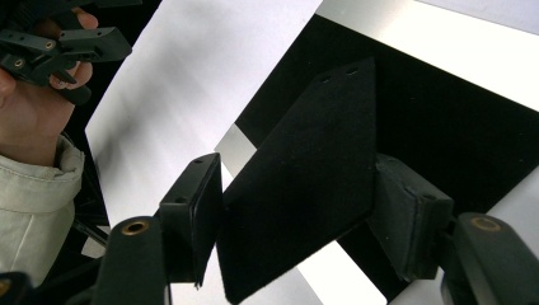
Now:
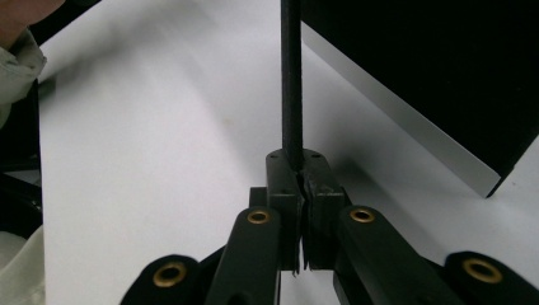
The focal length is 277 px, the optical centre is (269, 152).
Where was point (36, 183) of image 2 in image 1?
hidden
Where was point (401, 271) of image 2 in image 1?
on the gripper
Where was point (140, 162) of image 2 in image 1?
hidden
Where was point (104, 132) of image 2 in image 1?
hidden
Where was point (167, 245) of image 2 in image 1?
out of view
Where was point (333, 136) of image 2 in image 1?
hidden
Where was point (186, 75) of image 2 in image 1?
hidden
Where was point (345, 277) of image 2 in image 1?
on the gripper
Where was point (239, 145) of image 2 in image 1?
hidden
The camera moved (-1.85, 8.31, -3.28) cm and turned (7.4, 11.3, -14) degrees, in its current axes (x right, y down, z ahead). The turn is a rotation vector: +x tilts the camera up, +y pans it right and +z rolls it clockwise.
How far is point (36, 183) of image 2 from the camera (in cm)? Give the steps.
In image 1: hidden, so can't triangulate
Depth ≈ 121.0 cm
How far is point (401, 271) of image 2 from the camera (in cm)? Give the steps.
In image 1: it moves with the camera, so can't triangulate
Depth ≈ 5.2 cm
